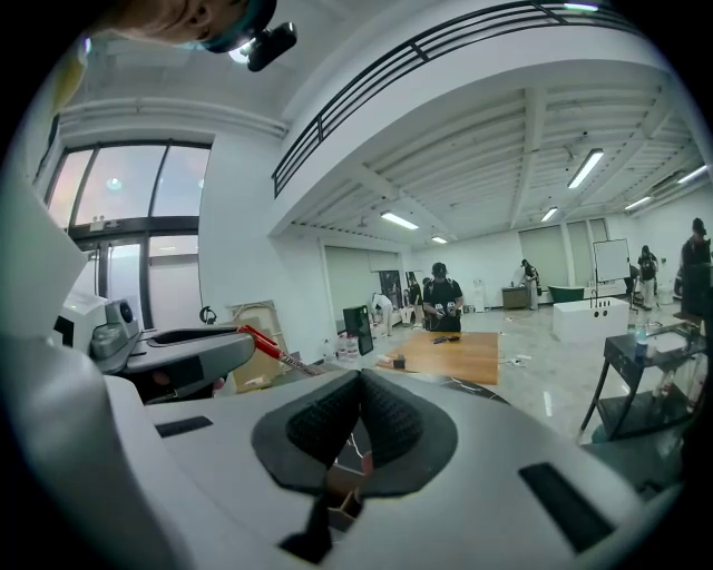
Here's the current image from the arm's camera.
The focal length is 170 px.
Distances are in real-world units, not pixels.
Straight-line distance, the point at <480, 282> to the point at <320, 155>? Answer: Straight line: 18.4 ft.
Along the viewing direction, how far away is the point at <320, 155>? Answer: It's 5.3 ft away.
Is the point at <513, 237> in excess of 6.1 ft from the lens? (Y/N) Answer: Y
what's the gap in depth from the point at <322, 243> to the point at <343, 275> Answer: 1.9 ft behind.
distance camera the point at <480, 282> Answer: Close to 15.9 ft.
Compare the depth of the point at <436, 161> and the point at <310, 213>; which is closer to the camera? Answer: The point at <436, 161> is nearer.
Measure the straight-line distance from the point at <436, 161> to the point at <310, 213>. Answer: About 7.2 ft.
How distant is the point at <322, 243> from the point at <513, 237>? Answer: Estimated: 18.4 ft.
